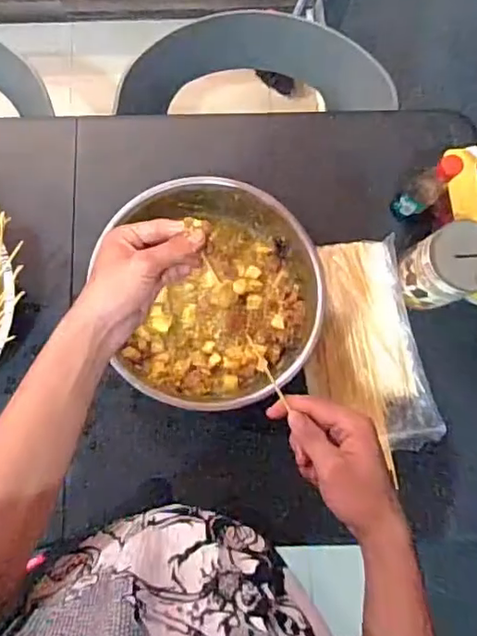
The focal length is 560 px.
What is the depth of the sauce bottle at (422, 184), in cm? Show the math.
Edges: (391, 213), (463, 164)
True size ≈ 11.2 cm
Size in the image = √((463 − 391)² + (213 − 164)²) = 87 px
Depth = focal length × true size ÷ size in the image = 560 × 11.2 ÷ 87 = 72.1 cm
